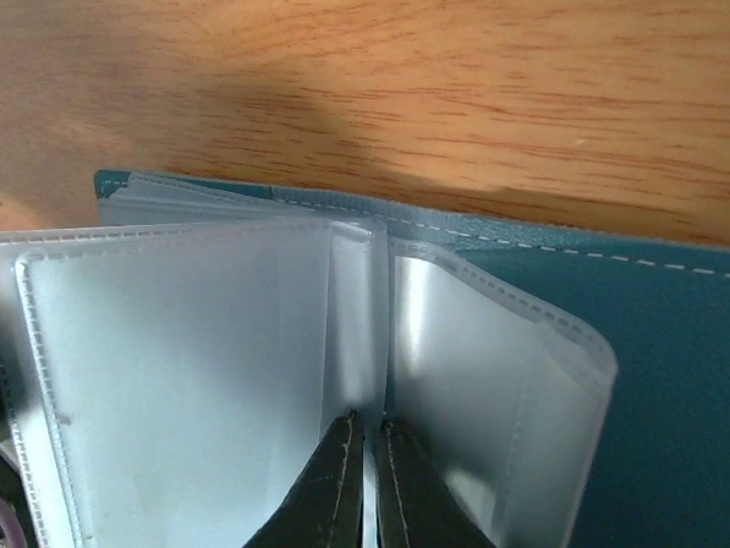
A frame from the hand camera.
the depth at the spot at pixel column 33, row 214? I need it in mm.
180 millimeters or so.
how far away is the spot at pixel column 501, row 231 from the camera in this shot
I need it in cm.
7.3 centimeters from the camera.
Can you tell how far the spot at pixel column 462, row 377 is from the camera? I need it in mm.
Around 75 millimeters.
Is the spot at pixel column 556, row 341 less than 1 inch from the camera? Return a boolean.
false
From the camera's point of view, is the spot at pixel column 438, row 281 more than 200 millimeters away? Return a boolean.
false
